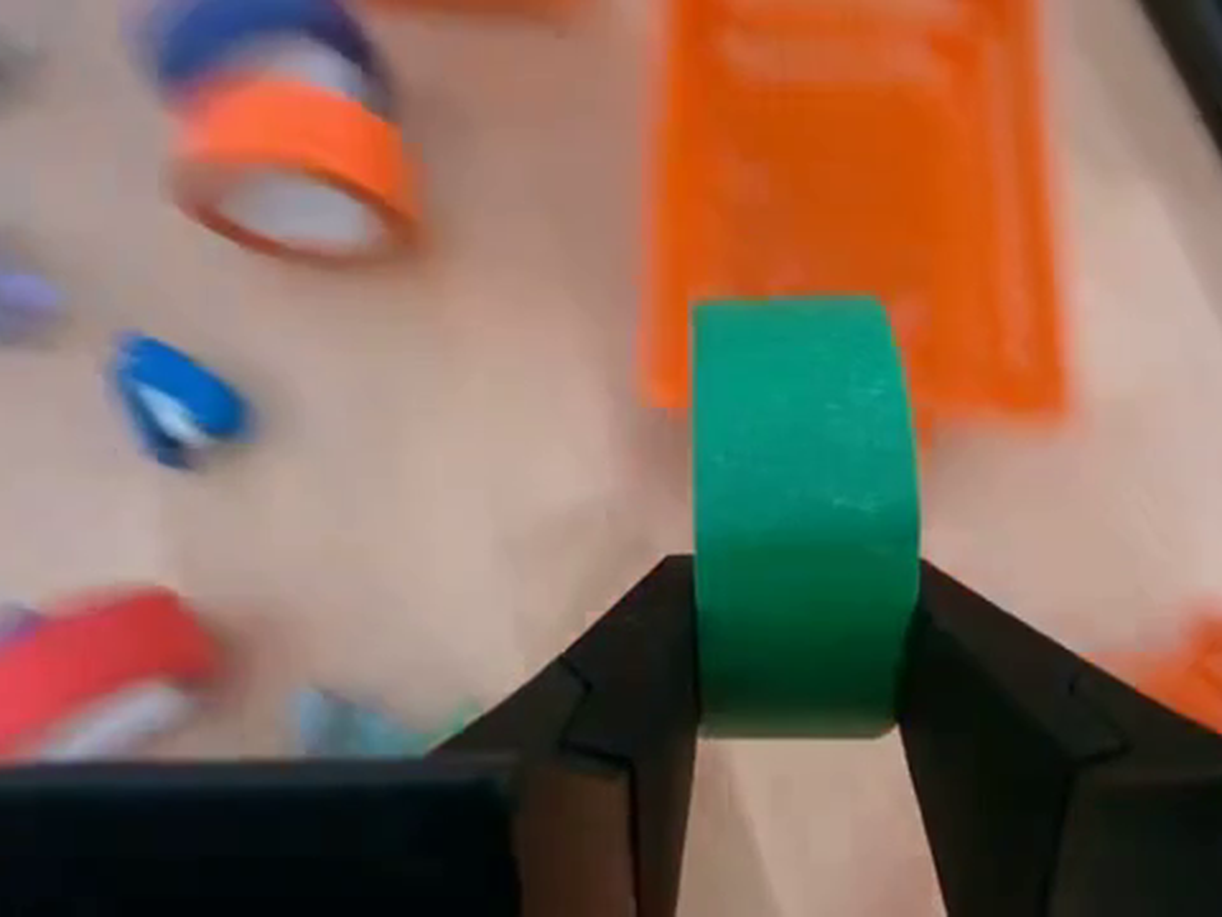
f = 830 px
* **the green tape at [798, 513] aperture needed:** 25 mm
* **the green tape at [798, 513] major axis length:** 55 mm
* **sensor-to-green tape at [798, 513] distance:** 90 mm
